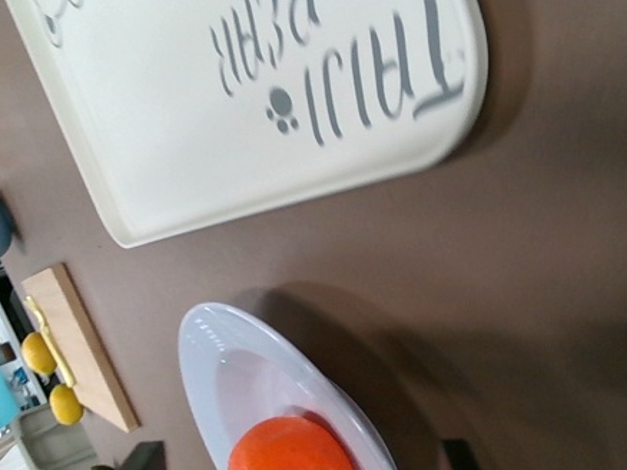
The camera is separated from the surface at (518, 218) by 16.7 centimeters.
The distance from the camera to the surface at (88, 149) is 43.8 centimeters.
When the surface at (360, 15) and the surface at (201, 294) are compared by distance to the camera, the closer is the surface at (360, 15).
